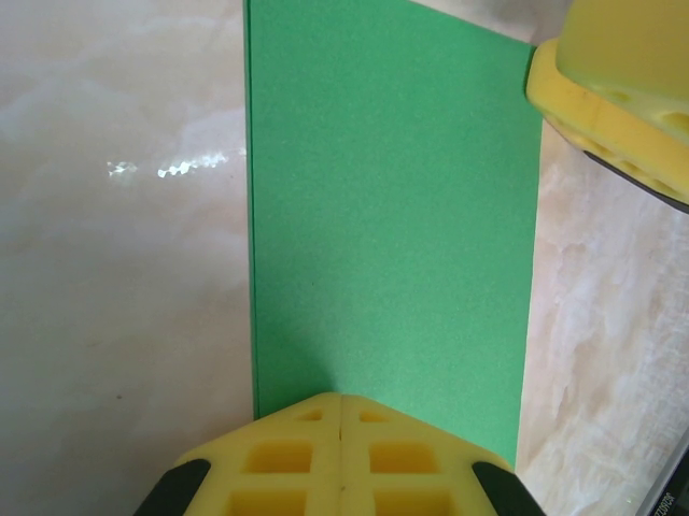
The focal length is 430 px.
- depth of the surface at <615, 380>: 21.6 centimeters.
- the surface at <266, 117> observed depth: 7.2 centimeters.
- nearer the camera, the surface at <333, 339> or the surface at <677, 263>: The surface at <333, 339>.
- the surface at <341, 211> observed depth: 8.6 centimeters.
